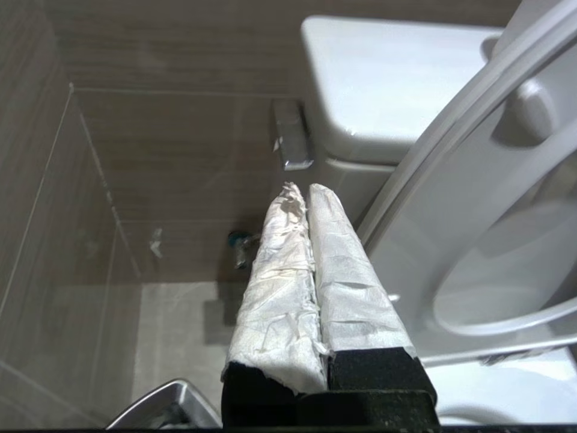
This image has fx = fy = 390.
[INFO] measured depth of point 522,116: 0.244 m.
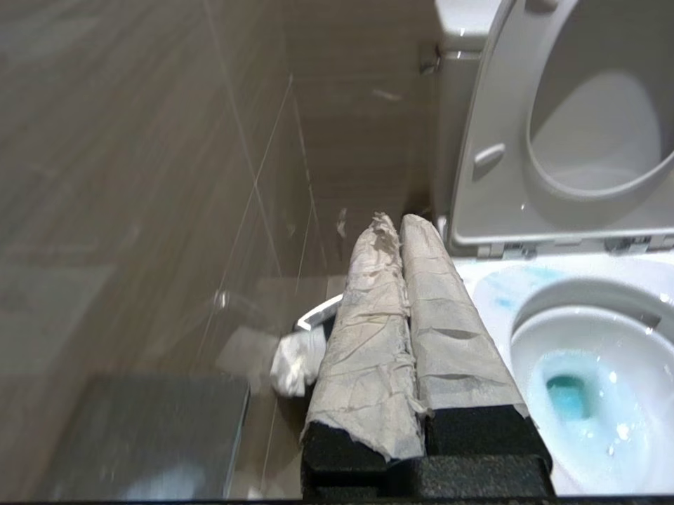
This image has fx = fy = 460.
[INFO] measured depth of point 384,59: 0.873 m.
